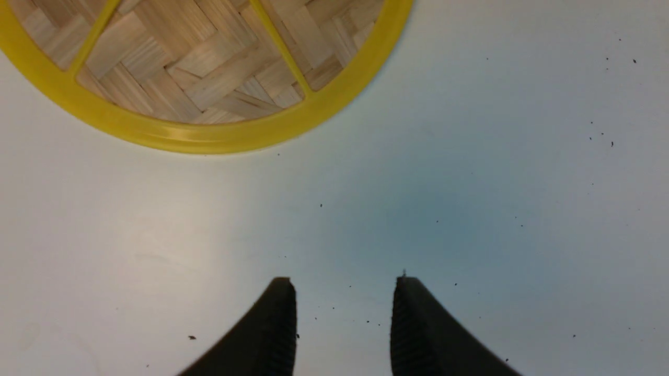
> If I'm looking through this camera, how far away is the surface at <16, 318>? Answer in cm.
About 22.7 cm
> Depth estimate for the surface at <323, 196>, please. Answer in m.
About 0.250 m
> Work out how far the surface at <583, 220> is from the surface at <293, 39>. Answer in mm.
About 193 mm
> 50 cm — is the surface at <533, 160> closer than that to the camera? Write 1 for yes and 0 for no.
1
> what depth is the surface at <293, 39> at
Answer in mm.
About 233 mm
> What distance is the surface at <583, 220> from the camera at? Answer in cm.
About 27.6 cm
